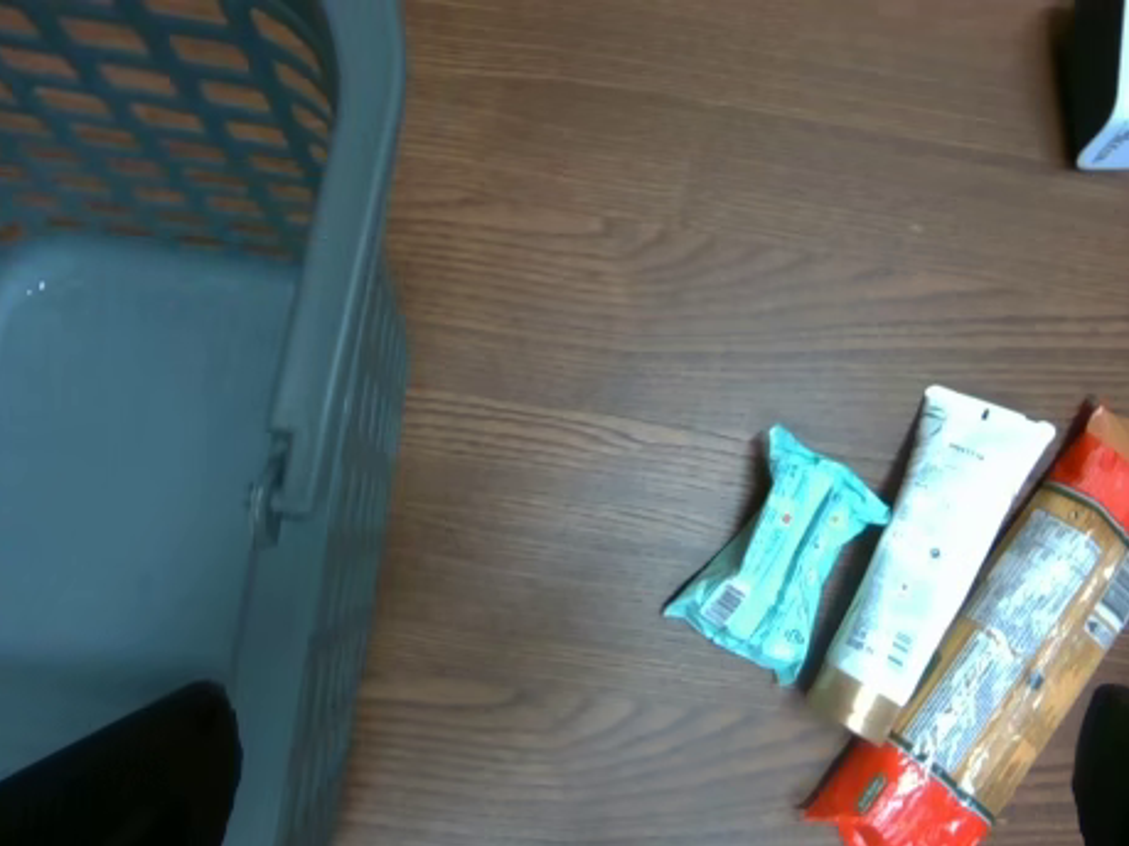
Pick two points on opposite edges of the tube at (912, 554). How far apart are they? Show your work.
Real span ≈ 20.5 cm
Edge pixels: (826, 714), (993, 407)
Apparent span = √((993 − 826)² + (714 − 407)²) = 349 px
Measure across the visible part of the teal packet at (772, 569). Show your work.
Real span ≈ 11.9 cm
Edge pixels: (727, 649), (834, 464)
Apparent span = √((834 − 727)² + (649 − 464)²) = 214 px
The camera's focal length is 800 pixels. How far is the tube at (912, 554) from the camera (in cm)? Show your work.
Distance from the camera = focal length × real span / apparent span = 800 × 20.5 / 349 = 47.0 cm
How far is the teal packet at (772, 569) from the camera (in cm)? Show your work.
Distance from the camera = focal length × real span / apparent span = 800 × 11.9 / 214 = 44.5 cm
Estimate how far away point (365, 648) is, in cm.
44.5
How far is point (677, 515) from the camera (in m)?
0.47
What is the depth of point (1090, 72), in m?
0.50
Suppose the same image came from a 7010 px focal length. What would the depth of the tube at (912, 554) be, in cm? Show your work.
Distance from the camera = focal length × real span / apparent span = 7010 × 20.5 / 349 = 411.8 cm
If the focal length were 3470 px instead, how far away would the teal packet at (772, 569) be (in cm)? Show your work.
Distance from the camera = focal length × real span / apparent span = 3470 × 11.9 / 214 = 193.0 cm
